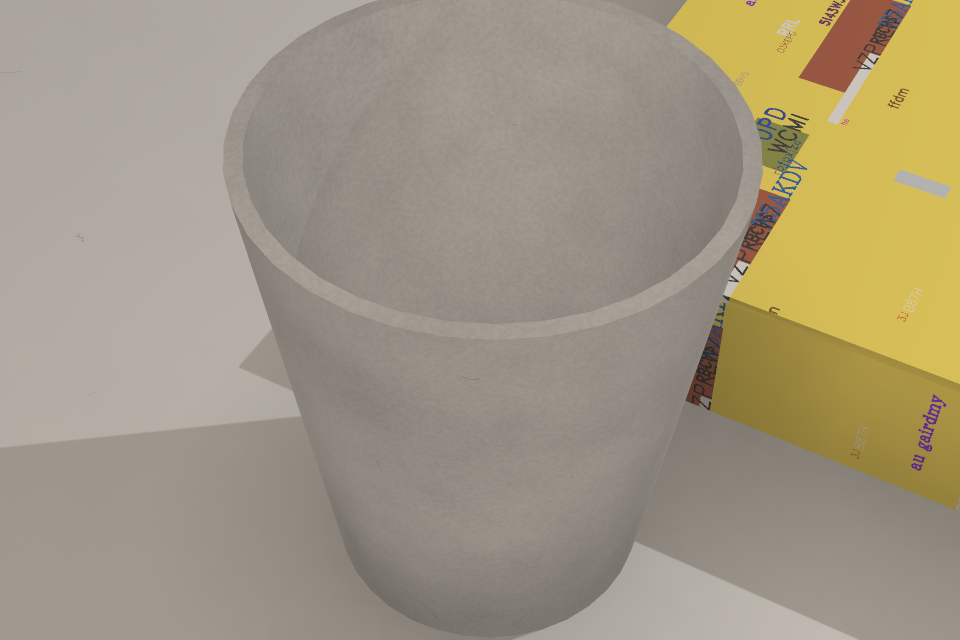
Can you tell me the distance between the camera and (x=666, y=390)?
0.260 metres

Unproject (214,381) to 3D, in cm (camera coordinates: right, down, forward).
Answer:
(-5.6, 1.3, 35.0)

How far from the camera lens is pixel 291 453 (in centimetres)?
33.6

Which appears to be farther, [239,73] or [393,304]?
[239,73]

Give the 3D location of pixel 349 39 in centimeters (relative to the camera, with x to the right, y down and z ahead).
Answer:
(-2.2, -4.8, 28.0)

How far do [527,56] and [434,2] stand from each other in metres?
0.020

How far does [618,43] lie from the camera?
0.282 metres

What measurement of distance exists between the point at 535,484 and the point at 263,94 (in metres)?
0.076

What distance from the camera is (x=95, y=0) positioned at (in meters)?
0.443

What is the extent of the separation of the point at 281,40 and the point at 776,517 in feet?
0.622

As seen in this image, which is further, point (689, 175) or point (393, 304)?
point (393, 304)

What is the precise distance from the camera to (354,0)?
0.443 metres

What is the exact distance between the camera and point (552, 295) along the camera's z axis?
32.2 centimetres

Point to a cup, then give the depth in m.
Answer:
(491,225), 0.314 m

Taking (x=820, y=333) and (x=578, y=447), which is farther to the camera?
(x=820, y=333)

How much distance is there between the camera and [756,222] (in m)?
0.335

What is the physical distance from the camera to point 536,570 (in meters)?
0.287

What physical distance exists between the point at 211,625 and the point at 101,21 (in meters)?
0.194
